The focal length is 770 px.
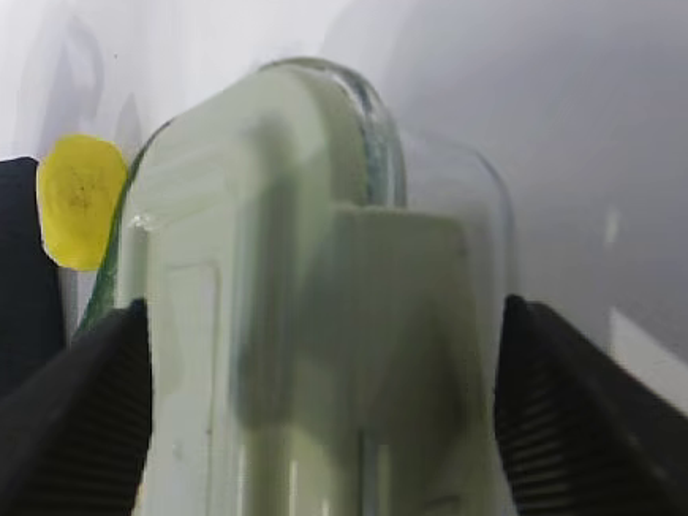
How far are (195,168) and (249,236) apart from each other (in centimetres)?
2.9

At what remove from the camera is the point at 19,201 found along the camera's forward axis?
492 millimetres

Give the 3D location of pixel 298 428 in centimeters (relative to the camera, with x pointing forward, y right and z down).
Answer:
(11.6, -0.7, 2.5)

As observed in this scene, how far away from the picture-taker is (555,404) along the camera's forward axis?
0.097 m

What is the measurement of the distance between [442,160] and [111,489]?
0.107 m

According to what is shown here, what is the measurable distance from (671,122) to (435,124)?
2.55 inches

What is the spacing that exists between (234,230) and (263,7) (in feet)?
0.536

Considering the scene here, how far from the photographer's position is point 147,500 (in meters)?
0.162

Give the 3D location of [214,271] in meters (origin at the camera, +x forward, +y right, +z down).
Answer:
(0.141, -0.024, 0.002)

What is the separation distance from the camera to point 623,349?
13.7 cm

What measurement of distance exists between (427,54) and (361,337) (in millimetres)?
99

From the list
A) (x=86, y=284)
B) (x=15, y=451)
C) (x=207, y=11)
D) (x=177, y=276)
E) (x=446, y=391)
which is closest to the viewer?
(x=15, y=451)

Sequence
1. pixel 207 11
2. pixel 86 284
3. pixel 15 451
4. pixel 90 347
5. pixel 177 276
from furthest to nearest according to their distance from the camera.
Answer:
pixel 86 284, pixel 207 11, pixel 177 276, pixel 90 347, pixel 15 451

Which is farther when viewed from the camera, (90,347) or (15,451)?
(90,347)

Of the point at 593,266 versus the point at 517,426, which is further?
the point at 593,266

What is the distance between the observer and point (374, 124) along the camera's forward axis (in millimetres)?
124

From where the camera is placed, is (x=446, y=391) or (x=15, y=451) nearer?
(x=15, y=451)

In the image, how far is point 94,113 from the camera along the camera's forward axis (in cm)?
45.8

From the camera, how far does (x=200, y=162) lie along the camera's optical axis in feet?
0.483

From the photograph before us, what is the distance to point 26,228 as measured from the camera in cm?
47.7

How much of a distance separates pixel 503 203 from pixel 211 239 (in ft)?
0.204

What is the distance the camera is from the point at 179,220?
0.513ft

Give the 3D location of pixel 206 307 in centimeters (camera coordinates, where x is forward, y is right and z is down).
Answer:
(14.3, -2.5, 0.9)
